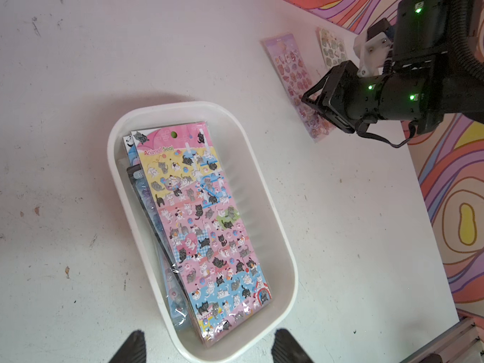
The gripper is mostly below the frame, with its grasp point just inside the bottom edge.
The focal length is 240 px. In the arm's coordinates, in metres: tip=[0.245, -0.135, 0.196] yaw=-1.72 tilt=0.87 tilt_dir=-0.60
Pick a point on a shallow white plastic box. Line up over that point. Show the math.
Shallow white plastic box: at (268, 240)
Spot straight below the gripper: (127, 308)
Offset right in the image ≈ 0.152 m
Offset up in the image ≈ 0.071 m
Image right, in the arm's axes = (cos(yaw), sin(yaw)) = (cos(-1.72), sin(-1.72)) = (-0.149, -0.989)
Image up, in the arm's axes = (-sin(yaw), cos(yaw)) = (0.989, -0.149)
Move = offset right · image right + offset up · image up = 0.152 · (-0.149, -0.989) + 0.071 · (0.989, -0.149) = (0.048, -0.161) m
Goal = tip + move = (0.245, -0.135) + (0.048, -0.161) = (0.293, -0.296) m
Distance to move = √(0.048² + (-0.161)²) = 0.168 m
Already lined up (within 0.02 m)? 0.168 ≥ 0.02, so no
